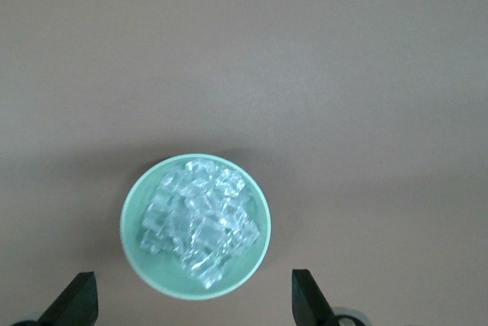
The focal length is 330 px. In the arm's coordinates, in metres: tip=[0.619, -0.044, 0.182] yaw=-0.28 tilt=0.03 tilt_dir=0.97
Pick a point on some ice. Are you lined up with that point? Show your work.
Ice: at (196, 219)
Where the gripper would land: (201, 206)
Gap right in the picture ≈ -0.006 m
Gap up in the picture ≈ -0.013 m
Picture right, in the arm's axes = (cos(yaw), sin(yaw)) = (cos(-0.28), sin(-0.28)) = (0.961, -0.276)
Picture up, in the arm's axes = (-sin(yaw), cos(yaw)) = (0.276, 0.961)
Move = gap right × picture right + gap up × picture up = -0.006 × (0.961, -0.276) + (-0.013) × (0.276, 0.961) = (-0.009, -0.011) m
Target = tip + move = (0.619, -0.044) + (-0.009, -0.011) = (0.610, -0.055) m
Length of the move = √((-0.009)² + (-0.011)²) = 0.014 m
Lined up (within 0.02 m)? 0.014 < 0.02, so yes
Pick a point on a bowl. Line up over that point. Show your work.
Bowl: at (160, 269)
Where the gripper would land: (201, 206)
Gap right in the picture ≈ -0.041 m
Gap up in the picture ≈ -0.063 m
Picture right, in the arm's axes = (cos(yaw), sin(yaw)) = (cos(-0.28), sin(-0.28)) = (0.961, -0.276)
Picture up, in the arm's axes = (-sin(yaw), cos(yaw)) = (0.276, 0.961)
Move = gap right × picture right + gap up × picture up = -0.041 × (0.961, -0.276) + (-0.063) × (0.276, 0.961) = (-0.057, -0.049) m
Target = tip + move = (0.619, -0.044) + (-0.057, -0.049) = (0.562, -0.093) m
Length of the move = √((-0.057)² + (-0.049)²) = 0.075 m
Lined up to begin with (within 0.02 m)? 0.075 ≥ 0.02, so no
